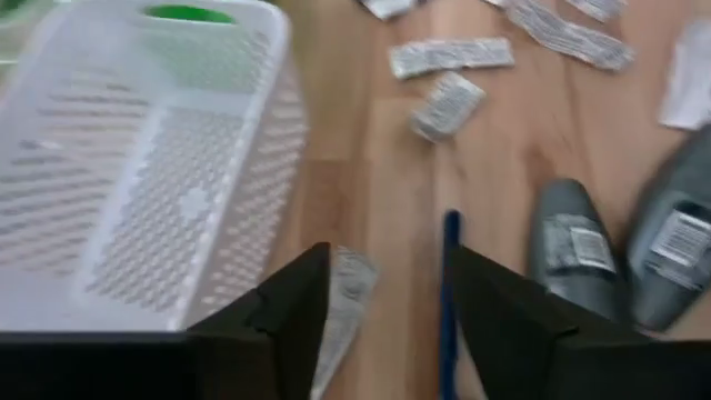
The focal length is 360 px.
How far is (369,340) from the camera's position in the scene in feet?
0.679

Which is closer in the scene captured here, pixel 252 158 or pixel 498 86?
pixel 252 158

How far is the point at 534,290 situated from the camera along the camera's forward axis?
0.075 metres

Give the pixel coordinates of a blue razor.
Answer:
(449,291)

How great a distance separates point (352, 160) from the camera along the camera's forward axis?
0.835ft

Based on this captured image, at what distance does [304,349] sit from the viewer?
7.6cm

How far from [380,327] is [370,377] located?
0.089 ft

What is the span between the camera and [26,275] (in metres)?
0.210

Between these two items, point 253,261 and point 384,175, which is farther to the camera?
point 384,175

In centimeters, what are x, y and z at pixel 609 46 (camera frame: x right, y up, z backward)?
(18.6, 11.6, -26.3)

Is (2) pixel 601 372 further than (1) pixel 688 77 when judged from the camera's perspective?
No

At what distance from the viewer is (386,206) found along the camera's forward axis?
9.37 inches

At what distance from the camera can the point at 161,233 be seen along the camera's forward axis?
0.815ft

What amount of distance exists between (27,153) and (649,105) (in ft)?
1.281

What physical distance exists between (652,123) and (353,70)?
0.694 ft

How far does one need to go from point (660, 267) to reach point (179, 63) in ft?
1.040

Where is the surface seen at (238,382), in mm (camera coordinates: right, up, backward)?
(-15, -22, -44)

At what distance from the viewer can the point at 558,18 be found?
0.278 m
